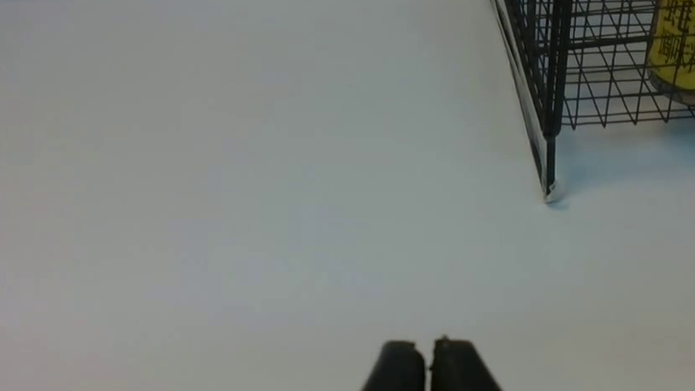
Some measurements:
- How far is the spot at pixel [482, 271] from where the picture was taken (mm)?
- Approximately 322 millimetres
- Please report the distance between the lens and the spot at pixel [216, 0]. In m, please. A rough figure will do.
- Approximately 0.55 metres
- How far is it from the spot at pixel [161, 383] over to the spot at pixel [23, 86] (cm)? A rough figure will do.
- Approximately 26 centimetres
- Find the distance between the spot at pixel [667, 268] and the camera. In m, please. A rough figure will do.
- Approximately 0.31 metres
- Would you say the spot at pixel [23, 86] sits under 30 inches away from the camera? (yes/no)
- Yes
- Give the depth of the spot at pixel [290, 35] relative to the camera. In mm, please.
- Approximately 499 millimetres
